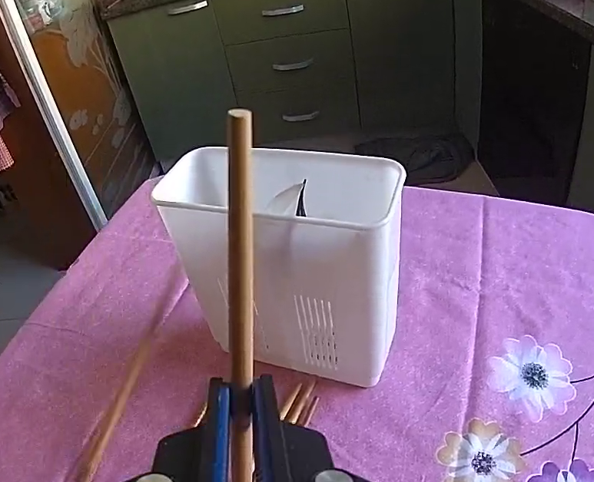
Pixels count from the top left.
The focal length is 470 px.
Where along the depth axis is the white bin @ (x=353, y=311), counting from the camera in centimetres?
27.2
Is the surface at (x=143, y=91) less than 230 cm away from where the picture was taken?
yes
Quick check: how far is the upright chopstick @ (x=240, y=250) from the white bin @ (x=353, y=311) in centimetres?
17.5
